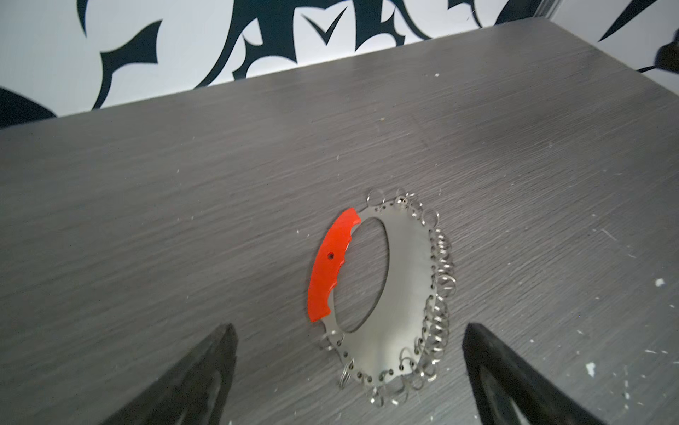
**Please give distance of pixel [343, 235] from pixel [485, 383]. Give it in cm.**
Approx. 18.9 centimeters

**How far away from the viewer does pixel [572, 90] sit? Give it in cm.**
Approx. 42.9 centimeters

**If I'm looking through this camera, how far away is pixel [343, 235]? Give it in cm.**
Approx. 26.2 centimeters

**Distance between pixel [542, 176] and pixel [383, 252] please
Give it in cm.**
Approx. 24.9 centimeters

**How far does the camera sit from pixel [108, 395]? Give it in cm.**
Approx. 18.9 centimeters

**Not the pixel distance, the real one: how far is pixel [572, 90] from pixel [108, 395]? Give it in cm.**
Approx. 72.5 centimeters

**Which is nearer in depth, pixel [383, 252] or pixel [542, 176]?**
Pixel [383, 252]

